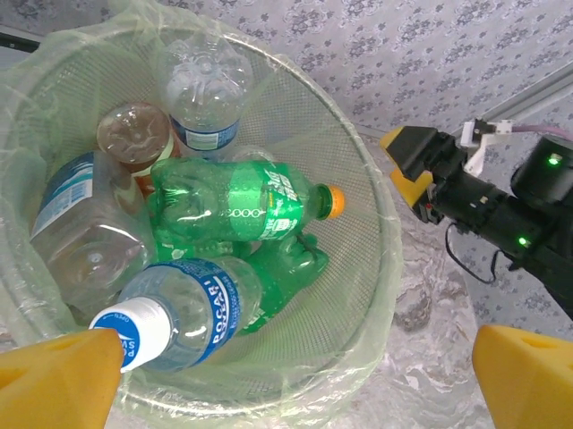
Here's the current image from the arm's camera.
How far do the arm's fingertips sit from the bin @ <345, 267>? (Unit: centimeters) roughly 21.8cm
